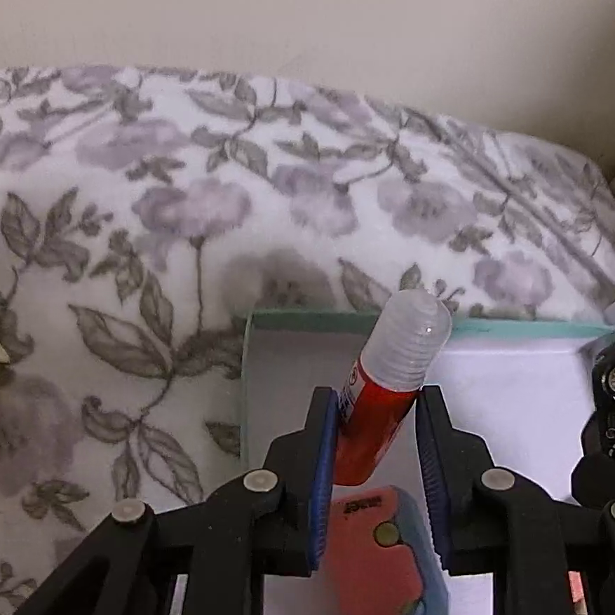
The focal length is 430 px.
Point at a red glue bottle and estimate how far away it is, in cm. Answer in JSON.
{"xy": [410, 332], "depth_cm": 10.5}
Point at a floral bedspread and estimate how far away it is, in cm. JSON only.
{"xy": [111, 217], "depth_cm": 20.7}
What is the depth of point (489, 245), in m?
0.290
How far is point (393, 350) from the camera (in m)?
0.107
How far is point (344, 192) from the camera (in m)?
0.271
